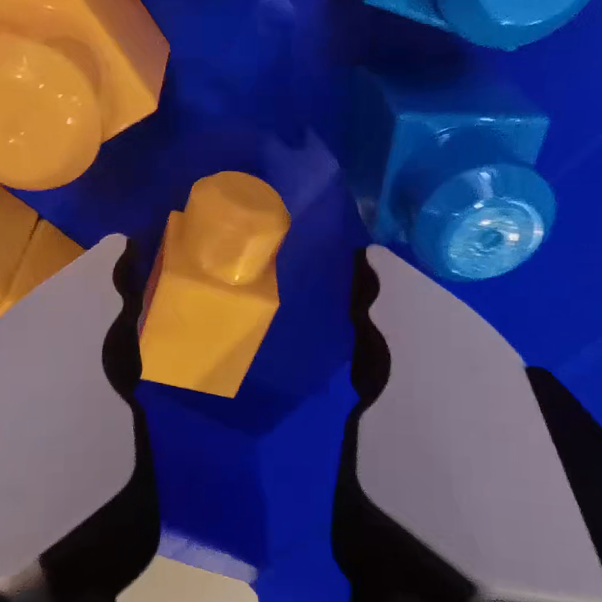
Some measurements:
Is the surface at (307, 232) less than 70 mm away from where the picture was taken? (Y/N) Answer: N
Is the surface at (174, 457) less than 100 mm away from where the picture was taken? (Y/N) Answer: N
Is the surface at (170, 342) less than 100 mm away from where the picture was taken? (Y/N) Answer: N
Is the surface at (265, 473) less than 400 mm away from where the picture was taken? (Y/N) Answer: Y
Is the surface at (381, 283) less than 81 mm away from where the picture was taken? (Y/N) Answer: N
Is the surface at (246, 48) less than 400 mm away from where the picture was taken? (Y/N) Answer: Y
